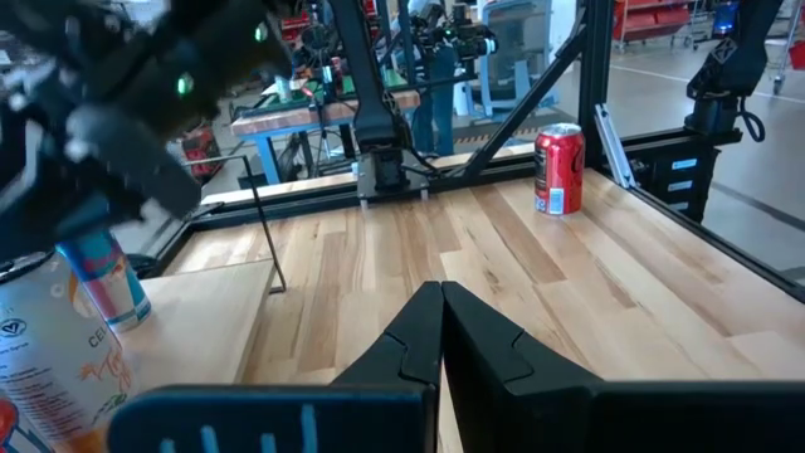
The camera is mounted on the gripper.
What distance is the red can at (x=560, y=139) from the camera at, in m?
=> About 0.544 m.
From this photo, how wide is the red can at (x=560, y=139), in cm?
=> About 6.2 cm across.
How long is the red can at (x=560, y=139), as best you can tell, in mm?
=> 126 mm or so.
